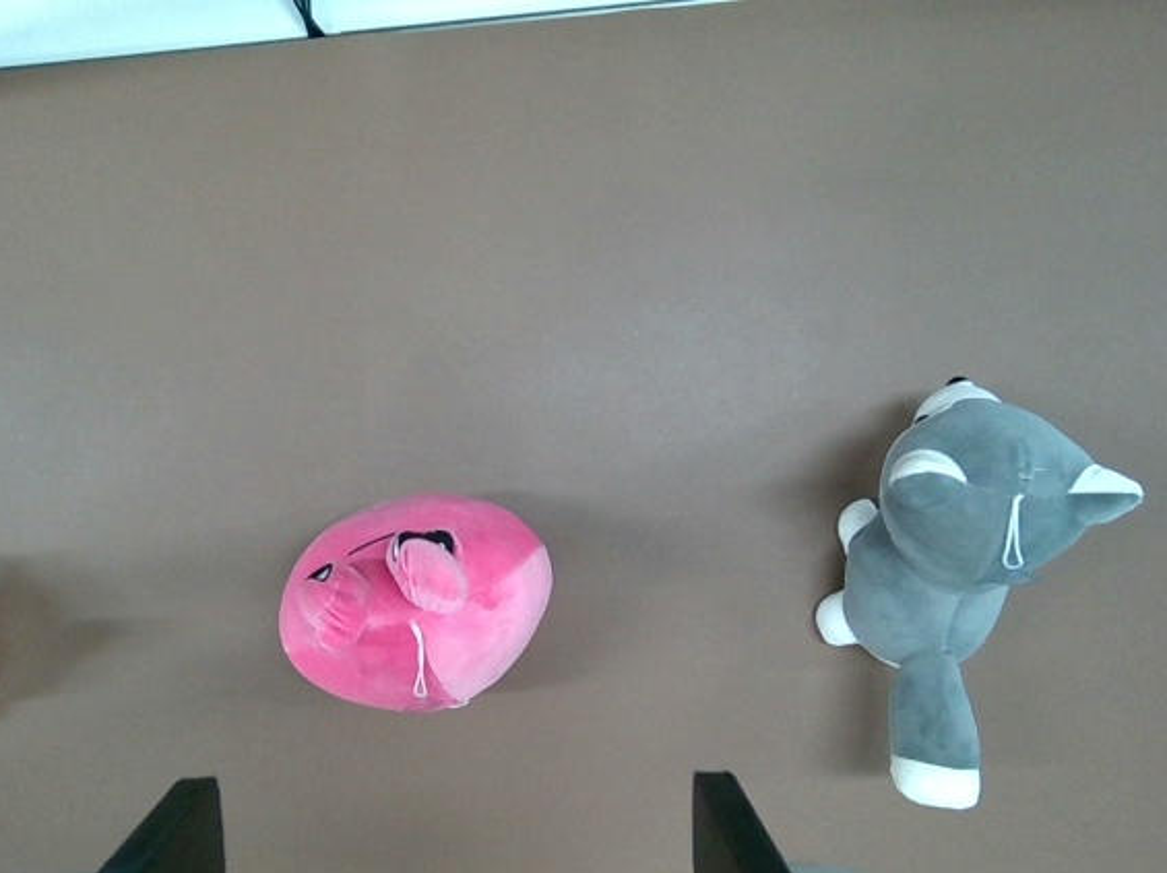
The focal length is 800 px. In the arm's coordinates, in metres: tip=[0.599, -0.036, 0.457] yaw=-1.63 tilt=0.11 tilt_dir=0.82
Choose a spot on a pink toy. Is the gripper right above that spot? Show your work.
Pink toy: pixel (416, 599)
Spot straight below the gripper: (536, 558)
Error right in the picture ≈ -0.064 m
Error up in the picture ≈ -0.011 m
Picture right, in the arm's axes = (cos(yaw), sin(yaw)) = (cos(-1.63), sin(-1.63)) = (-0.059, -0.998)
Picture up, in the arm's axes = (-sin(yaw), cos(yaw)) = (0.998, -0.059)
Move = error right * picture right + error up * picture up = -0.064 * (-0.059, -0.998) + (-0.011) * (0.998, -0.059) = (-0.007, 0.065) m
Target = tip + move = (0.599, -0.036) + (-0.007, 0.065) = (0.592, 0.029) m
Length of the move = sqrt((-0.007)^2 + 0.065^2) = 0.065 m
Lined up (within 0.02 m)? 0.065 >= 0.02, so no
